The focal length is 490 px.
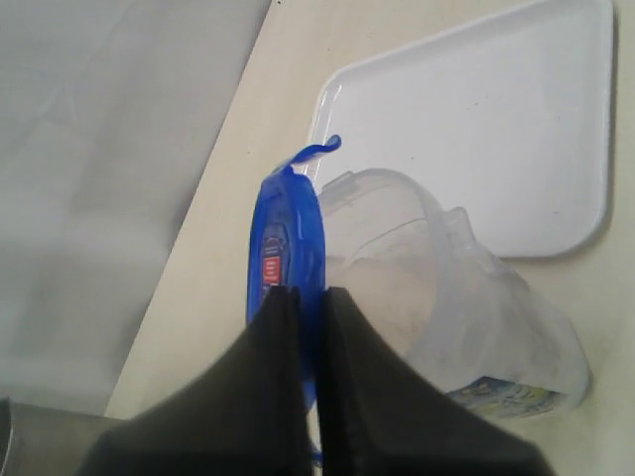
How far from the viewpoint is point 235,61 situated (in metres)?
0.641

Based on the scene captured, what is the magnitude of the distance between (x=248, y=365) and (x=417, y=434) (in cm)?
3.0

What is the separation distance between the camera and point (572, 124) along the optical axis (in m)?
0.304

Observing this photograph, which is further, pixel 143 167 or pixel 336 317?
pixel 143 167

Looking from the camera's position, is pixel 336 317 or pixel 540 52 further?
pixel 540 52

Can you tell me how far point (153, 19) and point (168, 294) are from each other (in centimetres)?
31.8

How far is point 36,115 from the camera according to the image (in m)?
0.495

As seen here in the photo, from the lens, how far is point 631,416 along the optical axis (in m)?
0.233

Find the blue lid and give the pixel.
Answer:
(286, 233)

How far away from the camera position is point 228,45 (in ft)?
2.072

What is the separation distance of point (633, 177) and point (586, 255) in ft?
0.162

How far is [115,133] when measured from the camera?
1.799ft

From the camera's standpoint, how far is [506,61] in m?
0.355

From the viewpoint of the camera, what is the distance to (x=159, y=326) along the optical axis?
570mm

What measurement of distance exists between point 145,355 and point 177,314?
6.6cm

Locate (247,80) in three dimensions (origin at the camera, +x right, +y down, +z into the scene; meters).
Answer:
(-0.087, -0.175, 0.634)

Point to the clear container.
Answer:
(466, 317)

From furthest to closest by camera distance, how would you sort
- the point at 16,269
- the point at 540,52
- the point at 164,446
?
the point at 16,269
the point at 540,52
the point at 164,446

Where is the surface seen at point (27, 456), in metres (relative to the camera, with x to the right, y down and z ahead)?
(-0.212, 0.178, 0.363)
